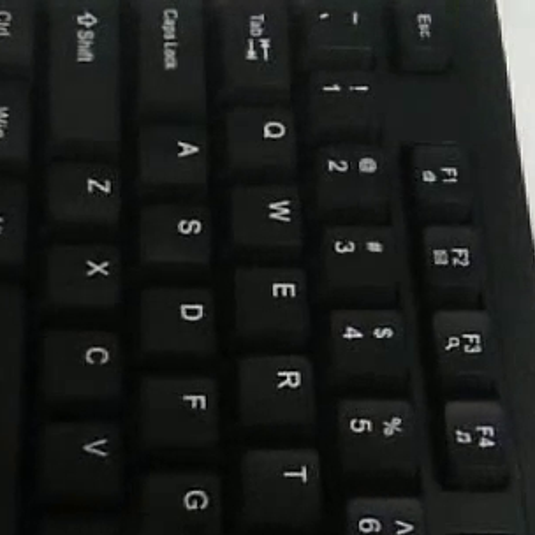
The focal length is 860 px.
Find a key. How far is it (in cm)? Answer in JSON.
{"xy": [85, 71], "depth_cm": 18.8}
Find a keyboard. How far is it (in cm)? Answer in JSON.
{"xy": [194, 264], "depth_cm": 17.6}
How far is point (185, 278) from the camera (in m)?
0.177
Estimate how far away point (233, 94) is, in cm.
18.9
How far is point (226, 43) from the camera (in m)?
0.192
